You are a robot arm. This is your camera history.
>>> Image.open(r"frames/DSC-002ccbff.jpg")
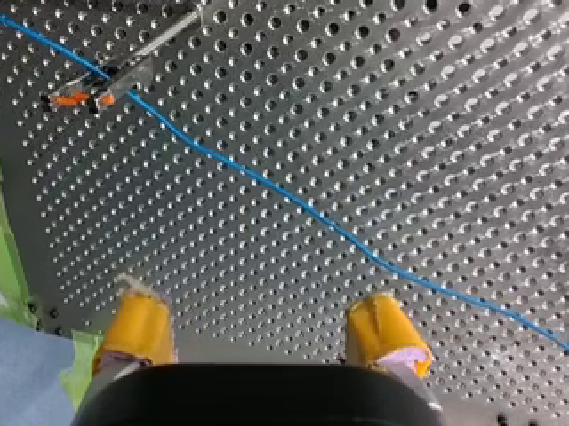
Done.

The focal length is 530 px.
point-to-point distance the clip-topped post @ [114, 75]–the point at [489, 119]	0.25 m
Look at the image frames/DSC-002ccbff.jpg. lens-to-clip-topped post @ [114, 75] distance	0.29 m
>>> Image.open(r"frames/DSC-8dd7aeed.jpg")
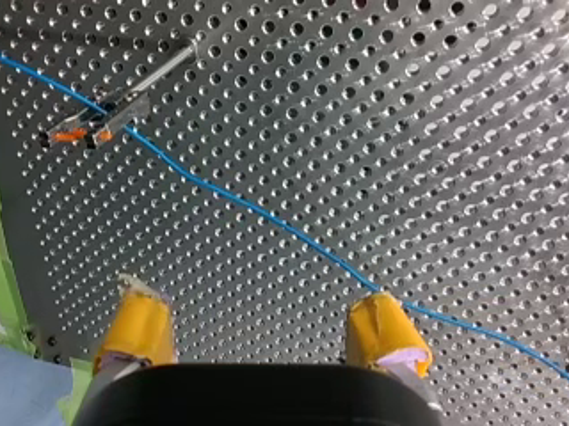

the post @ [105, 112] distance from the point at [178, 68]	0.13 m
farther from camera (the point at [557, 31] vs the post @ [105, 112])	The point at [557, 31]
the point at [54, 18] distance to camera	0.41 m
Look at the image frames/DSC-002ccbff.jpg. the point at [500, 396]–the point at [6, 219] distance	0.53 m
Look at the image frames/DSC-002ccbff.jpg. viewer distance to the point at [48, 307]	0.62 m
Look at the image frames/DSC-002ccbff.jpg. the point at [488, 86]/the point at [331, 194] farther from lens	The point at [331, 194]
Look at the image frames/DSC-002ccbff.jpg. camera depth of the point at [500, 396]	0.52 m
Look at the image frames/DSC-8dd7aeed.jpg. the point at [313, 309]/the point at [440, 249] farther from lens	The point at [313, 309]
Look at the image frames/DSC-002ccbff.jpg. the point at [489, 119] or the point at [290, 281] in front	The point at [489, 119]
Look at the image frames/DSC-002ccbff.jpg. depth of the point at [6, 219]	0.55 m
